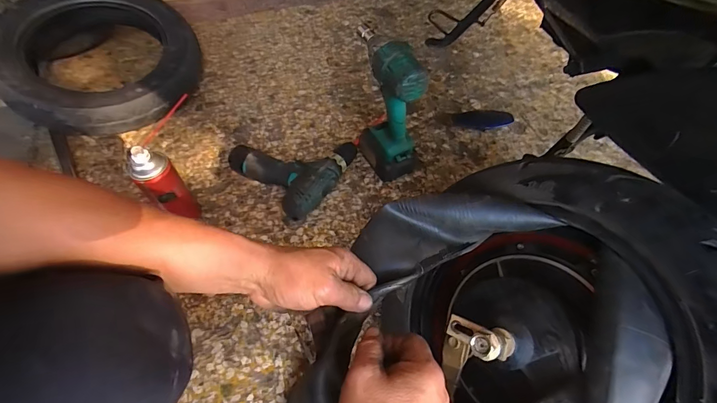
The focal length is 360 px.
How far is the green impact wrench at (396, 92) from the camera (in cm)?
64.2
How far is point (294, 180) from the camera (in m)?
0.67
